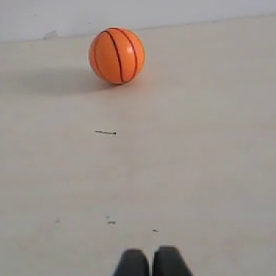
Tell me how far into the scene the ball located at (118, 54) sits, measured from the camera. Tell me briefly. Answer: Looks like 511 millimeters.
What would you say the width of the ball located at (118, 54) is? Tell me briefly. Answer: Approximately 59 millimeters.
